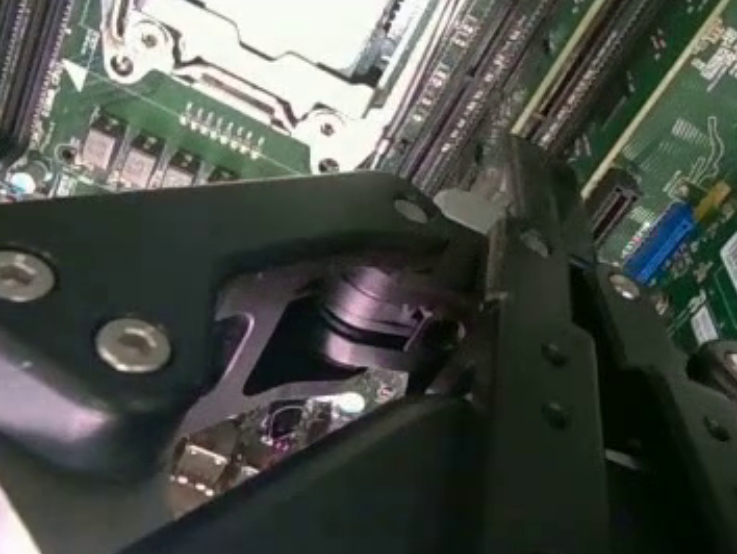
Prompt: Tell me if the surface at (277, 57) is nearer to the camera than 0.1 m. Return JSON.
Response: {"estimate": false}

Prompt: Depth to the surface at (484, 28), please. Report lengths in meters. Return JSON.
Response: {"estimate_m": 0.189}

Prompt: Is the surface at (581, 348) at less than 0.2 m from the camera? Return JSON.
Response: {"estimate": true}

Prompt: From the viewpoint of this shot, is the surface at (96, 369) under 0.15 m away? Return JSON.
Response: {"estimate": true}

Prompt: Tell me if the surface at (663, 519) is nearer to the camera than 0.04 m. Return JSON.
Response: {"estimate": false}

